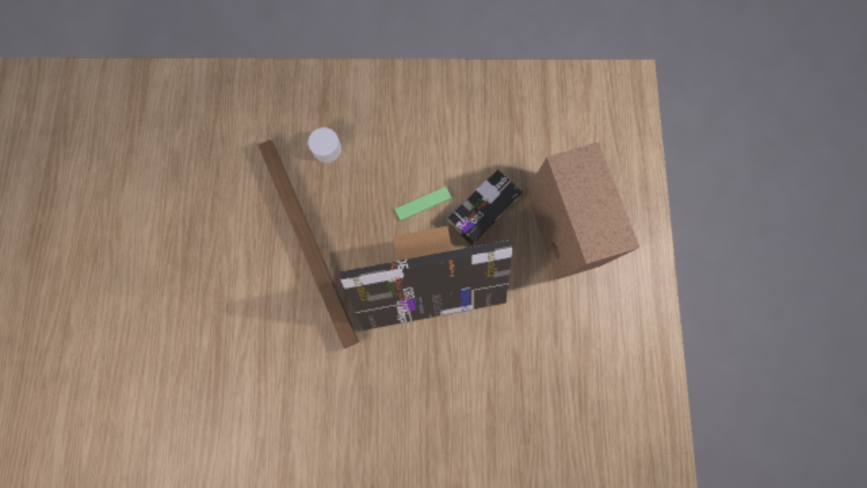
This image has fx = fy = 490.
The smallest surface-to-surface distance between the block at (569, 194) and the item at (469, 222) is 11 mm.
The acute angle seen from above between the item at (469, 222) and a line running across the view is 45 deg.
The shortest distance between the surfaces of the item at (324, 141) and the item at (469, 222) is 164 mm.
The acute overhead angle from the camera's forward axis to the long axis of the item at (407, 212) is 65 deg.
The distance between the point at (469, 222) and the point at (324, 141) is 206 mm.
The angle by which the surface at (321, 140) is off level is 0 deg.
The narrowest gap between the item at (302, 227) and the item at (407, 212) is 105 mm.
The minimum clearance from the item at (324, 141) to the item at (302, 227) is 40 mm.
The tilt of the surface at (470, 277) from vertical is 23 deg.
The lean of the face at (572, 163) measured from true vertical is 90 deg.
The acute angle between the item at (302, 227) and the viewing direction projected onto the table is 26 deg.
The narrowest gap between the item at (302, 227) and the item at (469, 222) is 157 mm.
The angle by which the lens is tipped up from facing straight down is 12 deg.
